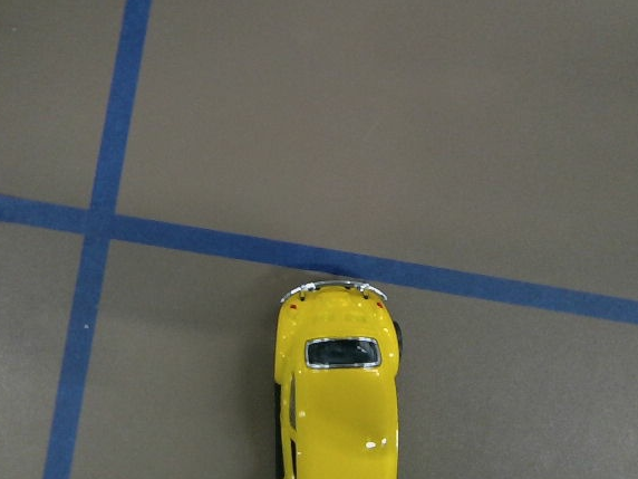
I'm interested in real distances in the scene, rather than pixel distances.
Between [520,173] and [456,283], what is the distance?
0.054 metres

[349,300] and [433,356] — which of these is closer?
[349,300]

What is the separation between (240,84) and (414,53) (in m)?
0.075

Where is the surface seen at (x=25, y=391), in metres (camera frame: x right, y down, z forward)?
(-0.116, 0.060, 0.202)

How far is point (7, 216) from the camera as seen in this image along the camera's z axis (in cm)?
20.3

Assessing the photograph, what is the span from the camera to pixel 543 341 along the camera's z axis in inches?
8.70

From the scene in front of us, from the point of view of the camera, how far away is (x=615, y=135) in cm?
22.5

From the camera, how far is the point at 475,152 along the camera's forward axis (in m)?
0.220

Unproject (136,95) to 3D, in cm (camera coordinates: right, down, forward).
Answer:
(-7.5, -5.9, 20.8)

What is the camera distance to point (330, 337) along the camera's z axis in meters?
0.183

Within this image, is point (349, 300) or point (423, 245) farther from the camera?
point (423, 245)

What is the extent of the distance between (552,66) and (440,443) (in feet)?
0.551

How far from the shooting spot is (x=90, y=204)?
20.5 centimetres

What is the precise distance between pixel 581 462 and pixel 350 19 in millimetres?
211

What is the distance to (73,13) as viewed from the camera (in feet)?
0.675

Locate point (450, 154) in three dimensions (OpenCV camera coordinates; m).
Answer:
(0.056, -0.036, 0.219)

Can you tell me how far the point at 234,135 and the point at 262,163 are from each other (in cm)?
1.6

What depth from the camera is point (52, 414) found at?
0.203 metres

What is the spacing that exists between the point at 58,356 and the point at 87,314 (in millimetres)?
20

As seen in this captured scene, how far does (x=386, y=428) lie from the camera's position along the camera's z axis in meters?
0.176
